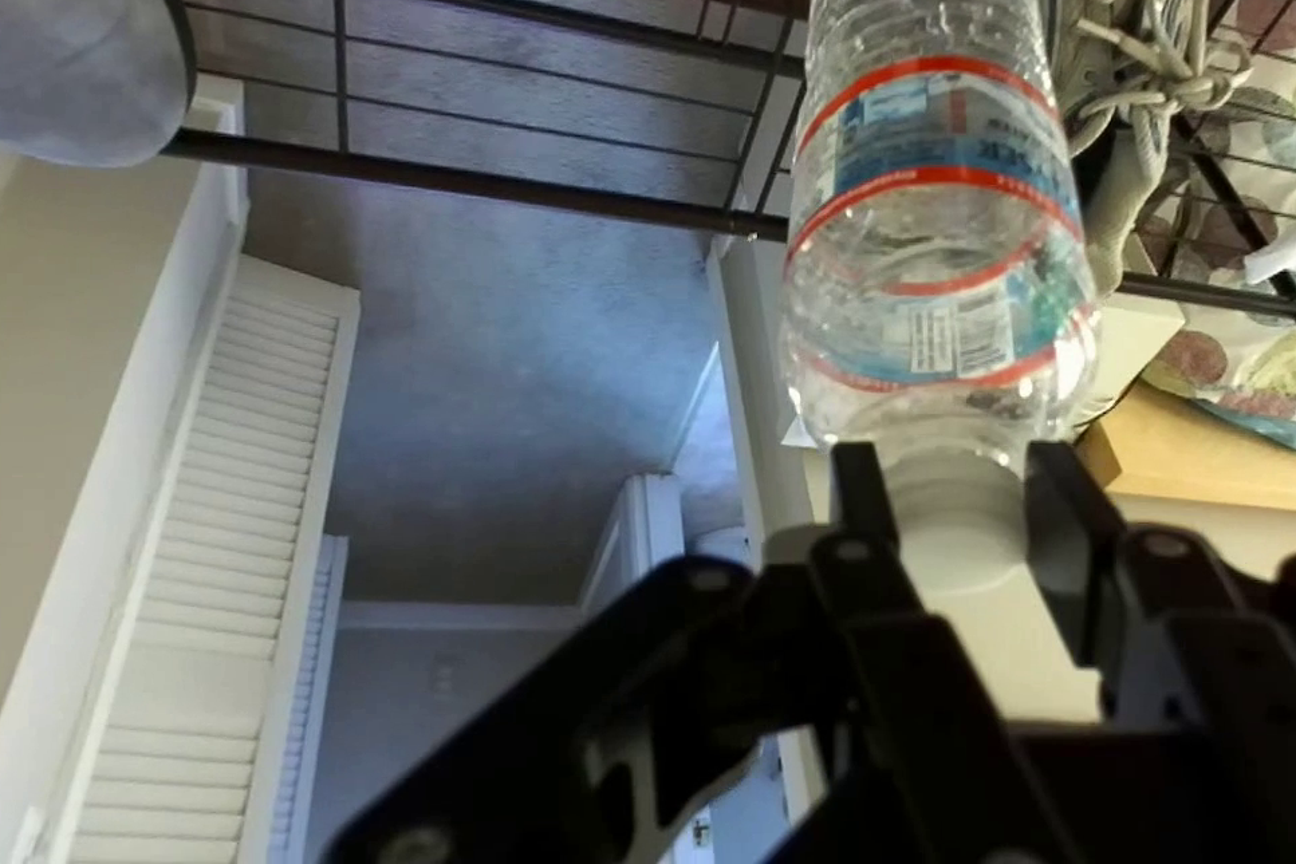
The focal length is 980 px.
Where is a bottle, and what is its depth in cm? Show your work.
Position in the image: (942, 214)
Opposite edges: (788, 245), (1082, 245)
Size in pixels = 1082 − 788 = 294 px
Real size ≈ 5.9 cm
Distance = focal length × real size / size in pixels = 980 × 5.9 / 294 = 19.7 cm
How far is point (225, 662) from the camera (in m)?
1.436
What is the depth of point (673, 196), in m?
1.947
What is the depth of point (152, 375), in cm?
133.3
